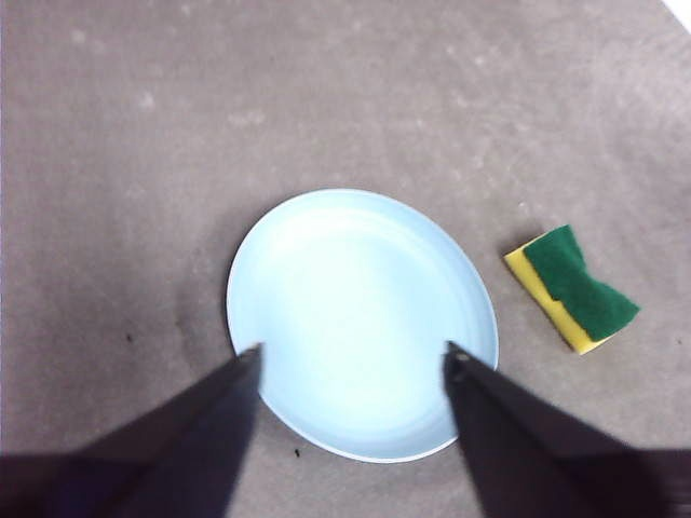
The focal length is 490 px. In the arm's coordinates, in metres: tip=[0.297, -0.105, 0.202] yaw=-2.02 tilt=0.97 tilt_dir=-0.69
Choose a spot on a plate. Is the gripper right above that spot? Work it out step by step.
Plate: at (362, 322)
Going straight down, the gripper lands at: (246, 477)
Gap right in the image ~ 0.069 m
Gap up in the image ~ 0.106 m
Image right, in the arm's axes = (cos(yaw), sin(yaw)) = (cos(-2.02), sin(-2.02)) = (-0.434, -0.901)
Image up, in the arm's axes = (-sin(yaw), cos(yaw)) = (0.901, -0.434)
Move = gap right * image right + gap up * image up = 0.069 * (-0.434, -0.901) + 0.106 * (0.901, -0.434) = (0.066, -0.108) m
Target = tip + move = (0.297, -0.105) + (0.066, -0.108) = (0.363, -0.213) m
Distance to move = sqrt(0.066**2 + (-0.108)**2) = 0.127 m
Lined up (within 0.02 m)? 0.127 >= 0.02, so no
